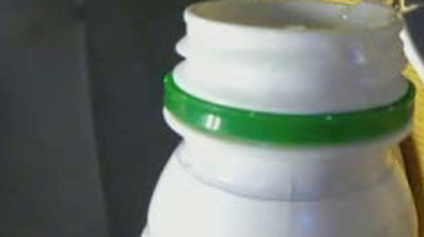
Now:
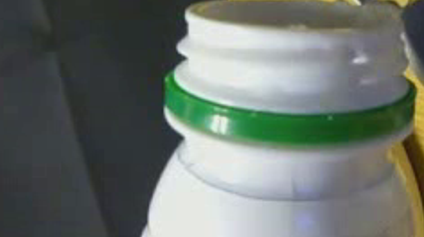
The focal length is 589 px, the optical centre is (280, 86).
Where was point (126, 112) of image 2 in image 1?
[139, 93]
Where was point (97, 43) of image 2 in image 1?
[126, 20]
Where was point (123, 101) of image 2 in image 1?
[141, 78]
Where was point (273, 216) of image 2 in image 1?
moved
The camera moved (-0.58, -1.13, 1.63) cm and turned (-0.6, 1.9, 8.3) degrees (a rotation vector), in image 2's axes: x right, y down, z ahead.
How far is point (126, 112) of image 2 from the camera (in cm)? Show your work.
Same point in image 1: (139, 93)
Lens distortion: too large to triangulate
Depth by eye ≈ 62.1 cm
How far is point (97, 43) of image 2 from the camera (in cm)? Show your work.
Same point in image 1: (126, 20)
Lens distortion: too large to triangulate
Depth by eye ≈ 60.4 cm
